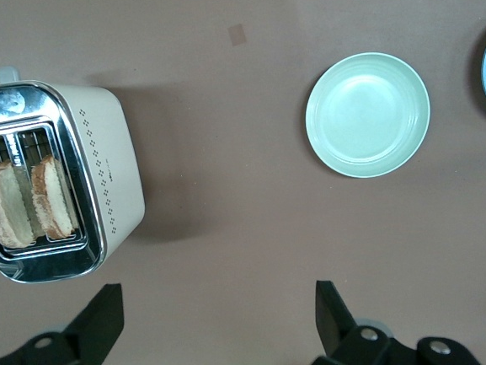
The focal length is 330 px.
Mirror this picture across its horizontal midline: is the toaster now right or left of centre?
A) right B) left
-> B)
Is the toaster's pixel x-coordinate greater than half the image width?
A) no B) yes
-> A)
